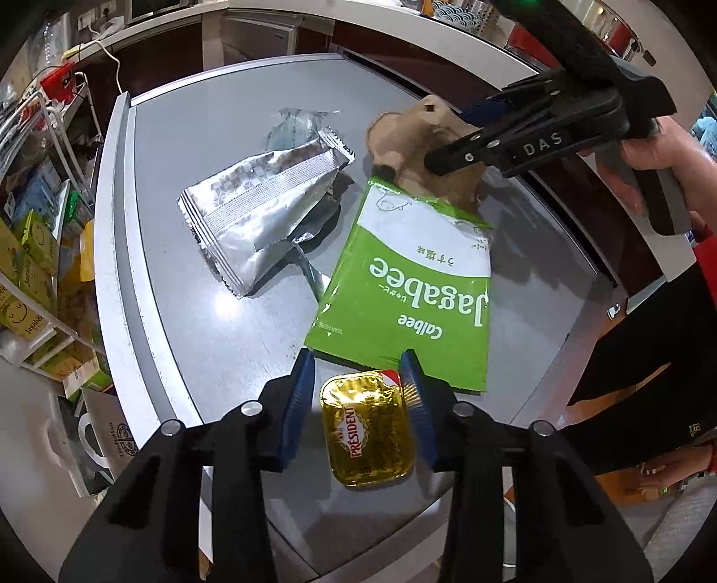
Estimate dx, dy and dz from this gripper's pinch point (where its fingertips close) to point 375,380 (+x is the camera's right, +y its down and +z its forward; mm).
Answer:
(8, 1, -20)

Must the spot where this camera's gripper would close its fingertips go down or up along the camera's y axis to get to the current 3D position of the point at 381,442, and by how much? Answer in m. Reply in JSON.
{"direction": "down", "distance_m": 0.025}

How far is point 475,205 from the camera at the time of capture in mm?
191

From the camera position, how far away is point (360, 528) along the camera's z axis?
9.2 centimetres

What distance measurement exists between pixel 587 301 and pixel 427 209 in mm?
180

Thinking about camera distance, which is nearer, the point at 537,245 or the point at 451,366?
the point at 451,366

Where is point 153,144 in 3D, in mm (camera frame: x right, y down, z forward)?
(-191, -140, 178)

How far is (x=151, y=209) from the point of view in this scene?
14.7cm

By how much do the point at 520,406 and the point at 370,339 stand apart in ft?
0.339

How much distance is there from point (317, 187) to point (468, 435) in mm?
140

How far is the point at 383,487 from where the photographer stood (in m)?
0.103

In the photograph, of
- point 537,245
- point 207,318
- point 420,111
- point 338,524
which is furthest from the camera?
point 537,245

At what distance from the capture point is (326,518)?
0.303 feet

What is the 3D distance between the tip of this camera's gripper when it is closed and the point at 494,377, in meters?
0.081

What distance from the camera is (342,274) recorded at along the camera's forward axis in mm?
132

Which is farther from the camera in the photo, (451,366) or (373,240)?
(373,240)

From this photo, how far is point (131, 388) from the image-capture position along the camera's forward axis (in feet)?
0.275

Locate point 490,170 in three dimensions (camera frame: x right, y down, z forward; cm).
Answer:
(13.9, -12.7, 24.1)

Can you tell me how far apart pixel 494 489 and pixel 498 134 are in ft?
0.502

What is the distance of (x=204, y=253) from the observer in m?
0.140

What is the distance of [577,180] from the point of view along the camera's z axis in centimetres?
18.4

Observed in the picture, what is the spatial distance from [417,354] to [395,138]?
0.452 ft

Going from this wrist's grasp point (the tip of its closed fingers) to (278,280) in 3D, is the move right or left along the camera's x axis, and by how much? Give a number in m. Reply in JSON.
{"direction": "left", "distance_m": 0.041}

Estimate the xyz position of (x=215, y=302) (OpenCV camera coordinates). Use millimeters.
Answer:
(-72, 5, 129)

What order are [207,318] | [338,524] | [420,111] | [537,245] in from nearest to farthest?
[338,524], [207,318], [420,111], [537,245]

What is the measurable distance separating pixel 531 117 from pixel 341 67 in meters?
0.363
